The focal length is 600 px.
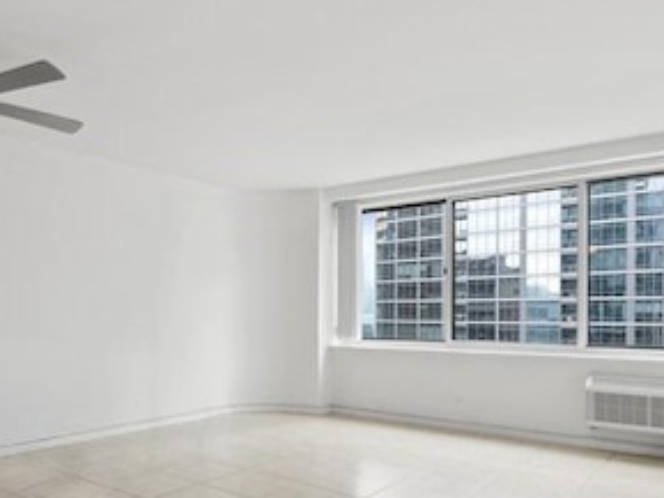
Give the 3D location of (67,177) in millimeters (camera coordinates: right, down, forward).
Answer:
(-2395, -639, 5120)

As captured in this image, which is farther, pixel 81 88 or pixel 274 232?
pixel 274 232

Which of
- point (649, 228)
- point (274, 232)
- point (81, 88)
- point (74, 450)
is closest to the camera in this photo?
point (81, 88)

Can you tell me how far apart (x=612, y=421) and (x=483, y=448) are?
1.06m

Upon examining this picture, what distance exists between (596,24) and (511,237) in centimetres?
343

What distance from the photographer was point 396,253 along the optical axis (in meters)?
7.34

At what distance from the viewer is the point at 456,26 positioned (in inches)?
132

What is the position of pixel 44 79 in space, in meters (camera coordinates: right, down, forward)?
(-1.39, -0.81, 2.75)

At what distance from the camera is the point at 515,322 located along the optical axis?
652cm

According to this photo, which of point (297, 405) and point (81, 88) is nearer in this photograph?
point (81, 88)

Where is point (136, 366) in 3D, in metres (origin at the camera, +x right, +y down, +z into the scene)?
(-1.97, 1.18, 5.63)

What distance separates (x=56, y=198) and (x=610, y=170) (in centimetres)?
494

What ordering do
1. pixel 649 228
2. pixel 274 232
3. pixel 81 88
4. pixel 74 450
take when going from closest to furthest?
pixel 81 88
pixel 74 450
pixel 649 228
pixel 274 232

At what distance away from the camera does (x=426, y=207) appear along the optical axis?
283 inches

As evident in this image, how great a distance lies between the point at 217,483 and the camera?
405 centimetres

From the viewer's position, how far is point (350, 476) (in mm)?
4391

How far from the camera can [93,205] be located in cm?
534

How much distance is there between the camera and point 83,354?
201 inches

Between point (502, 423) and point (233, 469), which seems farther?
point (502, 423)

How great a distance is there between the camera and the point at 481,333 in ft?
21.9

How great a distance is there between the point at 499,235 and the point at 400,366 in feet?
5.59

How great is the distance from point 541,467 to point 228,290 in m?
3.65

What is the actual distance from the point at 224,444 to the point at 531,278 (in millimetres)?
3505
